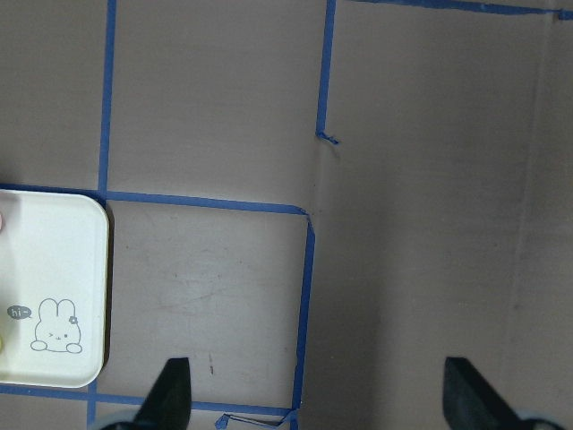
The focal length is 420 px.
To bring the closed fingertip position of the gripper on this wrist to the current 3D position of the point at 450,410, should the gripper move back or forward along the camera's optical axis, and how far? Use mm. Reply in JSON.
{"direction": "back", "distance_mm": 21}

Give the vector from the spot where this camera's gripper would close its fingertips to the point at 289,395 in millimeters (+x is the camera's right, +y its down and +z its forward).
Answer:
(-11, 153, 329)

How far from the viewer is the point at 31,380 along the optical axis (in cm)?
48.5

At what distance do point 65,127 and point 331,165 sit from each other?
0.991 feet

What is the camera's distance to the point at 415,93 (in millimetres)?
465

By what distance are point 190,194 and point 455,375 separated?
0.38m

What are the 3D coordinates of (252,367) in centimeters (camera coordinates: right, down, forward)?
(-4.2, 17.7, 48.6)

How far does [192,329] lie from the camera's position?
48.3 centimetres

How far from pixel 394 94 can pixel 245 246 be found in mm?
240

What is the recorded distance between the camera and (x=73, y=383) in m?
0.48

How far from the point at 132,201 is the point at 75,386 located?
8.96 inches

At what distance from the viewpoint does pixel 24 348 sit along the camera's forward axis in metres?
0.48

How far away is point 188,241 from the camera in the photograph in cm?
47.6

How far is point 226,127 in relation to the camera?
46.7cm

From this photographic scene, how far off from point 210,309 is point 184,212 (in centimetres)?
11.6

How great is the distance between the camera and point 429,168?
1.544 feet

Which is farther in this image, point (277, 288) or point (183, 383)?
point (277, 288)

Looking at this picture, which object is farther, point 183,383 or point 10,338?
point 10,338

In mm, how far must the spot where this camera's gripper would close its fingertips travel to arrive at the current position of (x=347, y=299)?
328

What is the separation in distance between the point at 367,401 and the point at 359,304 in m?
0.12

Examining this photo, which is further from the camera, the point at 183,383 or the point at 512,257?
the point at 512,257

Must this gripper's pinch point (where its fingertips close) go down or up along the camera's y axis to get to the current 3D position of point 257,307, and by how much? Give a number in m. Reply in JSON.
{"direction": "down", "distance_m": 0.048}

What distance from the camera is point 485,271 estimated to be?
0.48 m

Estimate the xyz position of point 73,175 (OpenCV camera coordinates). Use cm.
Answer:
(-24.3, -4.7, 47.0)

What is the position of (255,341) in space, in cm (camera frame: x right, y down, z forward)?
(-3.9, 14.6, 48.4)
